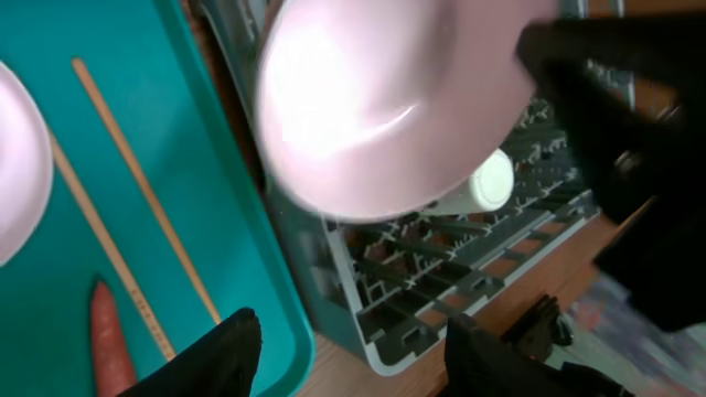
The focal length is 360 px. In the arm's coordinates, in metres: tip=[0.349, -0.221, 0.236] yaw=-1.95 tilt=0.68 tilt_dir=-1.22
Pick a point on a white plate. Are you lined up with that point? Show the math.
White plate: at (25, 147)
Spot straight below the gripper: (203, 232)
Gap right in the image ≈ -0.111 m
Gap up in the image ≈ 0.061 m
Image right, in the arm's axes = (cos(yaw), sin(yaw)) = (cos(-1.95), sin(-1.95)) = (-0.370, -0.929)
Image up, in the arm's axes = (-sin(yaw), cos(yaw)) = (0.929, -0.370)
Move = gap right × image right + gap up × image up = -0.111 × (-0.370, -0.929) + 0.061 × (0.929, -0.370) = (0.098, 0.081) m
New position = tip + move = (0.349, -0.221) + (0.098, 0.081) = (0.447, -0.140) m
Length of the move = √(0.098² + 0.081²) = 0.127 m
Lined up (within 0.02 m)? 0.127 ≥ 0.02, so no
